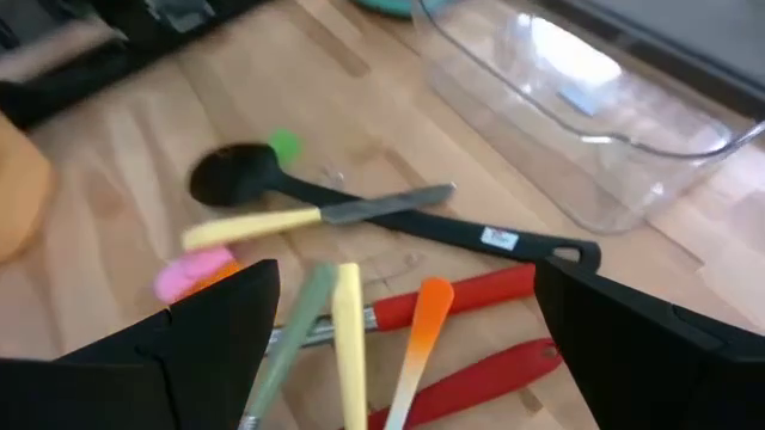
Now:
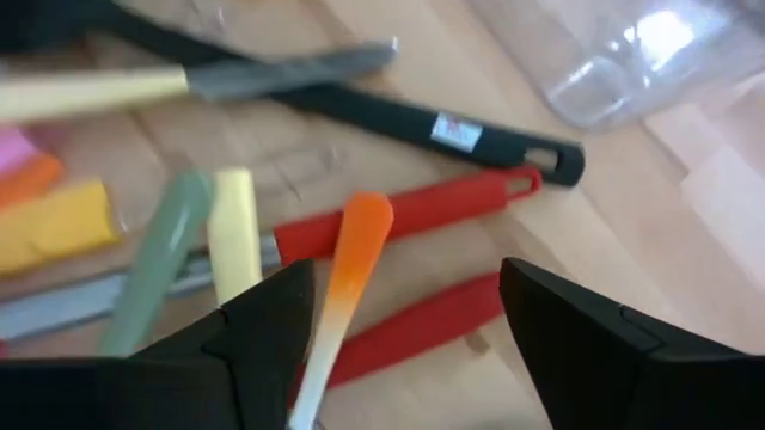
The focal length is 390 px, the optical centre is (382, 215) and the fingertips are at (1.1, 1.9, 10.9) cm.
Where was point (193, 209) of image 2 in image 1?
[321, 287]
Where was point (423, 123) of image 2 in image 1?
[474, 233]
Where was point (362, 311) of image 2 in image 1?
[434, 367]
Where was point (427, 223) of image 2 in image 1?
[481, 302]
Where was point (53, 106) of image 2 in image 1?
[241, 231]
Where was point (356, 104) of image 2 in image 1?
[426, 222]
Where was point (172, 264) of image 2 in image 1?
[307, 324]
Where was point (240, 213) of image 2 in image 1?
[352, 290]
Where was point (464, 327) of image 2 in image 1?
[516, 383]
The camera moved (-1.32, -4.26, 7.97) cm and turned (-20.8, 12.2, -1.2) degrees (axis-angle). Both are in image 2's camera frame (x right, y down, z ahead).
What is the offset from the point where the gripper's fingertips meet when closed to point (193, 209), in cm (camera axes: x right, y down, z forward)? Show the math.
Match in image 1: (321, 287)
Lens distortion: small
With the camera's turn undone = (321, 287) rotated by (20.8, -12.2, 1.2) degrees = (231, 141)
Disparity in y = 141 - 209 = -68 px
Pixels from centre = 141 - 215 = -74 px
Depth = (focal length × move down - pixels from centre × move ahead) / disparity = (390 × (-4.26) - (-74) × 7.97) / (-68) = (-1661.4 - (-589.78)) / (-68) = -1071.62 / (-68) = 15.8 cm
Right of the camera = (x - centre x) × depth / focal length = (193 - 382) × 15.8 / 390 = -7.7 cm
Down from the camera = (y - centre y) × depth / focal length = (209 - 215) × 15.8 / 390 = -0.2 cm
From the fingertips = (right, down, depth) - fingertips = (-7.7, -0.2, 15.8) - (1.1, 1.9, 10.9) = (-8.8, -2.1, 4.9) cm
If I closed now, would that point be between the fingertips? no
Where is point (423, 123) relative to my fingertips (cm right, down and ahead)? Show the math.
Match in image 1: (474, 233)
Lens distortion: small
With the camera's turn undone = (474, 233) rotated by (20.8, -12.2, 1.2) degrees = (392, 89)
Disparity in y = 89 - 123 = -34 px
Pixels from centre = 89 - 215 = -126 px
Depth = (focal length × move down - pixels from centre × move ahead) / disparity = (390 × (-4.26) - (-126) × 7.97) / (-34) = (-1661.4 - (-1004.22)) / (-34) = -657.18 / (-34) = 19.3 cm
Right of the camera = (x - centre x) × depth / focal length = (423 - 382) × 19.3 / 390 = 2.0 cm
Down from the camera = (y - centre y) × depth / focal length = (123 - 215) × 19.3 / 390 = -4.6 cm
From the fingertips = (right, down, depth) - fingertips = (2.0, -4.6, 19.3) - (1.1, 1.9, 10.9) = (0.9, -6.5, 8.4) cm
If I closed now, would that point be between the fingertips? no
